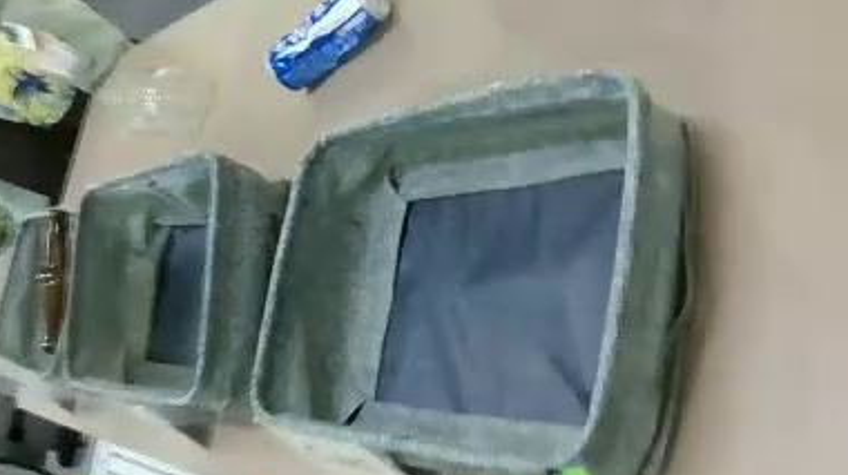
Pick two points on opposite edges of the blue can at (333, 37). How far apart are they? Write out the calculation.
True size: about 5.7 cm
Edges: (310, 12), (351, 56)
Apparent size = sqrt((351 - 310)^2 + (56 - 12)^2) = 60 px
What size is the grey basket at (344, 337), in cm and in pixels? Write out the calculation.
True size: about 23.0 cm
Edges: (454, 471), (504, 86)
Apparent size = sqrt((504 - 454)^2 + (471 - 86)^2) = 388 px
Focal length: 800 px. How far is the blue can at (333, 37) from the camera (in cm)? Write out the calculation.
Depth = focal length * true size / apparent size = 800 * 5.7 / 60 = 76.0 cm
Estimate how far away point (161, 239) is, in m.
0.917
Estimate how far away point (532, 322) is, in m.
0.498
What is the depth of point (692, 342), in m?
0.412
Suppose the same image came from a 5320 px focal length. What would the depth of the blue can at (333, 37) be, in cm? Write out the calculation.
Depth = focal length * true size / apparent size = 5320 * 5.7 / 60 = 505.4 cm
